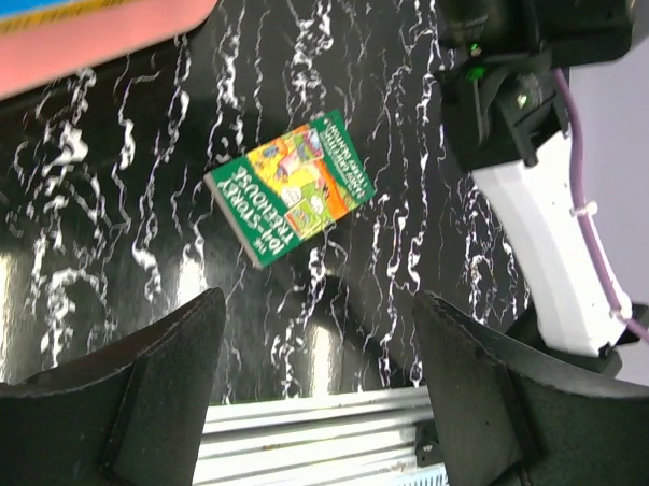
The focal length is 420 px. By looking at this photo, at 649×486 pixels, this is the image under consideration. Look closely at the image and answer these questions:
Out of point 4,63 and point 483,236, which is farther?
point 483,236

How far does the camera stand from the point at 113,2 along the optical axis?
0.785 ft

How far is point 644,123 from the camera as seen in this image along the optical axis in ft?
2.50

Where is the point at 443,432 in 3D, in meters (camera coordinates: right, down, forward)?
(0.033, 0.052, 0.114)

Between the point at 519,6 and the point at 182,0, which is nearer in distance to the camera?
the point at 519,6

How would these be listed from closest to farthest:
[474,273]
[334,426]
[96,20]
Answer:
1. [96,20]
2. [334,426]
3. [474,273]

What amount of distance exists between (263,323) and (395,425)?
0.27 metres

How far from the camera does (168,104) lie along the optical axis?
0.49 m

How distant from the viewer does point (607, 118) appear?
2.683 ft

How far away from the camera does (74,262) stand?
0.44 meters

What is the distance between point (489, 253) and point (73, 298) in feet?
2.07

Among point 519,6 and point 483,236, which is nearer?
point 519,6

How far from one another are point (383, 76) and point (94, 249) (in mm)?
466

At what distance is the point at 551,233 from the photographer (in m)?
0.32

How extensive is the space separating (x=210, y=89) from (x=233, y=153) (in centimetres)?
8.1

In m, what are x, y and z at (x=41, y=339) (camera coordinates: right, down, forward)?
(-0.289, 0.098, 0.427)

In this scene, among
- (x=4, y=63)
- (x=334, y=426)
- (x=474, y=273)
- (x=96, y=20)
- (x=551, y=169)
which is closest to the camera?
(x=551, y=169)

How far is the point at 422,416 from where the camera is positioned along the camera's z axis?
2.161 ft

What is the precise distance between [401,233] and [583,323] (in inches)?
13.03

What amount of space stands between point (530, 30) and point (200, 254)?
399mm

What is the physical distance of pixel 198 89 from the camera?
50.6cm

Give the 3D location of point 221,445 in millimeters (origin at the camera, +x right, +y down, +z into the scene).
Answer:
(-126, 248, 511)

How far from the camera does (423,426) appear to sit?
0.66m
